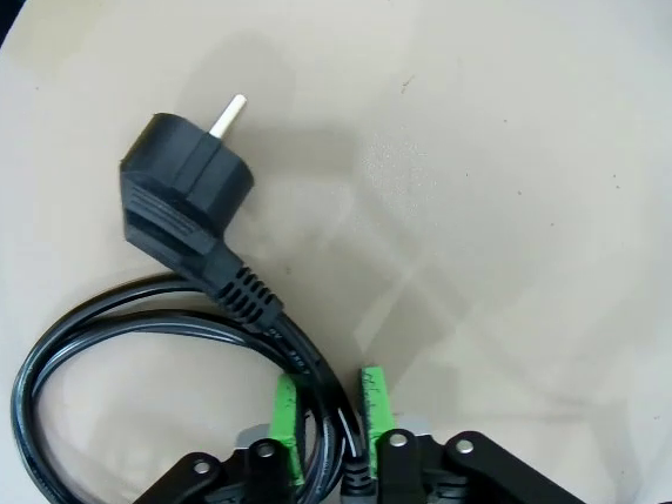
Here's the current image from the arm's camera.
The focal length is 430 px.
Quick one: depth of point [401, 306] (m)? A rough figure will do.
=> ~0.15m
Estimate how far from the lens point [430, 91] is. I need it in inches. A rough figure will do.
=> ~5in
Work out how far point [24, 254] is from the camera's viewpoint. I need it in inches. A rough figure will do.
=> ~6in
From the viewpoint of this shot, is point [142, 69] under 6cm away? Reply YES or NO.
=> NO
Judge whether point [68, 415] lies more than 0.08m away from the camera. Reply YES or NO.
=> YES
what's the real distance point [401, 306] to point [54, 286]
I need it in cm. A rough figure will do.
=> ~14cm
